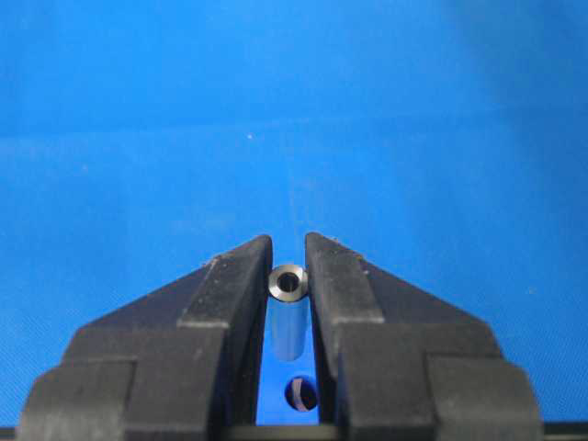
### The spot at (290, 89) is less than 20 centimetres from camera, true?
no

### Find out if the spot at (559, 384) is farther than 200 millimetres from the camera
yes

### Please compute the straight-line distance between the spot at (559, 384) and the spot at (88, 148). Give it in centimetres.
Straight line: 26.9 centimetres.

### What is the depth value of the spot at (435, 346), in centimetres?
That's 8.8 centimetres.

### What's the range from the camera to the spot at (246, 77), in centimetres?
The depth is 36.5 centimetres.

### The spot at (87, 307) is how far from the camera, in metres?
I'd say 0.283 metres.

